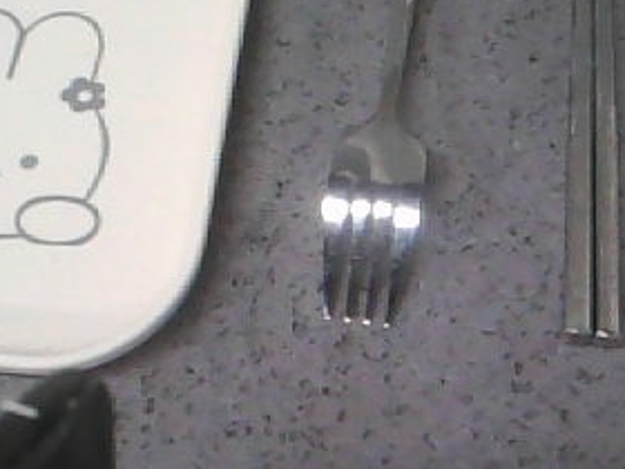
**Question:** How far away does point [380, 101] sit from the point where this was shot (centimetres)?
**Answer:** Depth: 29.2 centimetres.

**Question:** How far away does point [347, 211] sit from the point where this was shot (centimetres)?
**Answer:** Depth: 27.8 centimetres.

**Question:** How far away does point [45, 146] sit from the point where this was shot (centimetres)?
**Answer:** Depth: 29.0 centimetres.

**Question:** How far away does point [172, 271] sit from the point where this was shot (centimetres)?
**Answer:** Depth: 26.8 centimetres.

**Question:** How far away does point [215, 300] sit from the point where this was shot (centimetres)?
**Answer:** Depth: 27.1 centimetres.

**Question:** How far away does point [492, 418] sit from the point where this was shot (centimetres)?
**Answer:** Depth: 25.5 centimetres.

